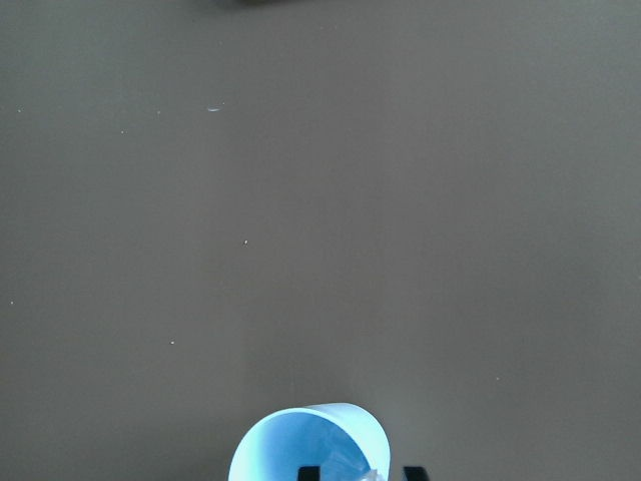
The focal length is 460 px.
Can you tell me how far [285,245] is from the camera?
327 millimetres

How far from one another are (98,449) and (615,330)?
359 mm

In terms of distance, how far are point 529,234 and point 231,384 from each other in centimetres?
21.9

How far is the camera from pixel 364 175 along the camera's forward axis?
31.8cm

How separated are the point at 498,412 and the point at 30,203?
1.338 feet

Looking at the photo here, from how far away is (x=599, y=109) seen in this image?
0.28m

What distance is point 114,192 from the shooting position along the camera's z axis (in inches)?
15.02

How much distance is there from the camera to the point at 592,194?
273 millimetres

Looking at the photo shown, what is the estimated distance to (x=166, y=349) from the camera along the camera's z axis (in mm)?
343

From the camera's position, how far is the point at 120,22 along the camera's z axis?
41.1cm

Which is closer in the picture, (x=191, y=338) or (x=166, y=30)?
(x=191, y=338)

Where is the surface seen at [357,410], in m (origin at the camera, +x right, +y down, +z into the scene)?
(0.021, 0.102, 0.277)

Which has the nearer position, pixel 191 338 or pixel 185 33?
pixel 191 338

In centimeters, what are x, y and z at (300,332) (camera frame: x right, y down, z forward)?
(-1.4, 6.3, 31.4)

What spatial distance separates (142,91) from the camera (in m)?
0.39

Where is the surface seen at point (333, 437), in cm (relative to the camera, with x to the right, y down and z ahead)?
(0.7, 12.3, 28.7)

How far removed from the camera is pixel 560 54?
0.29 m

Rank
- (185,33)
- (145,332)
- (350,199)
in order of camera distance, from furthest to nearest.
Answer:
(185,33) > (145,332) > (350,199)

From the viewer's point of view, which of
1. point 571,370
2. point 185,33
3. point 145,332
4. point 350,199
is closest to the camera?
point 571,370

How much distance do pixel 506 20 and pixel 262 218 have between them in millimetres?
212

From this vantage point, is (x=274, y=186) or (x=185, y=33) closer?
(x=274, y=186)

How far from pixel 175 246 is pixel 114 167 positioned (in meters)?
0.09

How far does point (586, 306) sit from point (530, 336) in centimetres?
3.5
